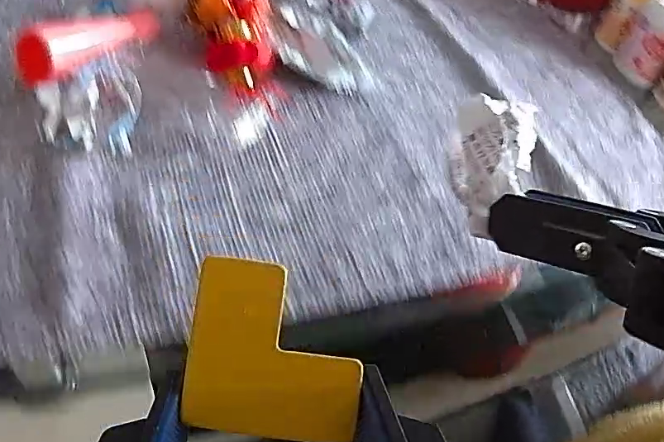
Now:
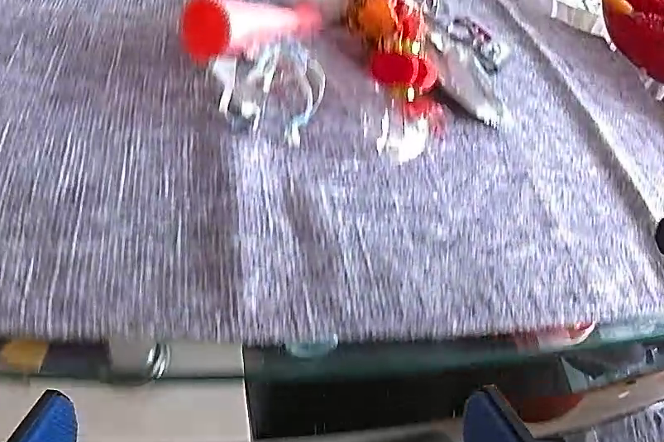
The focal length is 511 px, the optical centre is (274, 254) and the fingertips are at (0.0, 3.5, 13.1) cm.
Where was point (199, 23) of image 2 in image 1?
[26, 56]
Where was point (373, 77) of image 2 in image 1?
[208, 69]
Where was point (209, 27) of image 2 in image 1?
[34, 58]
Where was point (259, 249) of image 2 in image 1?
[86, 262]
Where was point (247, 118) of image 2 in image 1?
[75, 138]
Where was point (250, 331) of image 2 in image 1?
[77, 345]
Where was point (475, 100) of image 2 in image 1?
[328, 69]
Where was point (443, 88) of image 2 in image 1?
[286, 65]
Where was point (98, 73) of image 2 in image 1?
out of view
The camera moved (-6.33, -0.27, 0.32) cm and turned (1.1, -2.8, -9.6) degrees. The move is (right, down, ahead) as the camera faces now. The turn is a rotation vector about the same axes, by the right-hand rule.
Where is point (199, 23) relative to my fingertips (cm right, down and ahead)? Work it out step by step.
In image 1: (26, 56)
Lens distortion: too large to triangulate
Depth by eye ≈ 24.3 cm
Right of the camera ≈ -3.9 cm
Down from the camera ≈ -12.0 cm
Offset = (right, down, depth) - fingertips = (-3.9, -12.0, 24.3) - (0.0, 3.5, 13.1) = (-3.9, -15.5, 11.2) cm
Between the fingers? no
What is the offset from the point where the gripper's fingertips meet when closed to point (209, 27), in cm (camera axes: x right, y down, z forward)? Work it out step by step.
In image 1: (34, 58)
Lens distortion: too large to triangulate
Depth by eye ≈ 24.1 cm
Right of the camera ≈ -3.3 cm
Down from the camera ≈ -11.6 cm
Offset = (right, down, depth) - fingertips = (-3.3, -11.6, 24.1) - (0.0, 3.5, 13.1) = (-3.3, -15.1, 11.0) cm
Between the fingers? no
